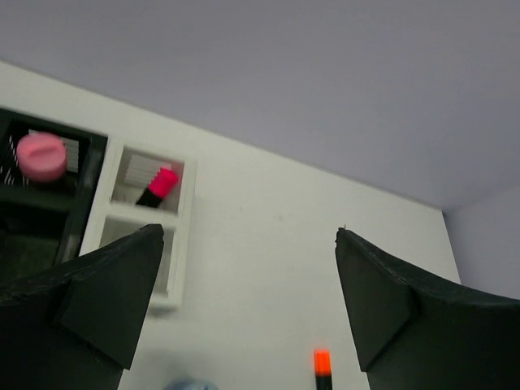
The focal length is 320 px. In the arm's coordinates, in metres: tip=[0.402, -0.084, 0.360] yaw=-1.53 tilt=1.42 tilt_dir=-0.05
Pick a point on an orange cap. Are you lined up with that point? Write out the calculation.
Orange cap: pixel (322, 355)
Spot straight below the gripper: (129, 323)
Offset right in the image: about 0.299 m
Offset up in the image: about -0.029 m
Image right, in the arm's axes = (cos(yaw), sin(yaw)) = (cos(-1.53), sin(-1.53)) = (0.041, -0.999)
Image up, in the arm's axes = (-sin(yaw), cos(yaw)) = (0.999, 0.041)
Move = offset right * image right + offset up * image up = 0.299 * (0.041, -0.999) + (-0.029) * (0.999, 0.041) = (-0.017, -0.300) m
Goal = tip + move = (0.402, -0.084) + (-0.017, -0.300) = (0.385, -0.384) m
Distance to move = sqrt((-0.017)^2 + (-0.300)^2) = 0.300 m
Lined up (within 0.02 m)? 0.300 >= 0.02, so no
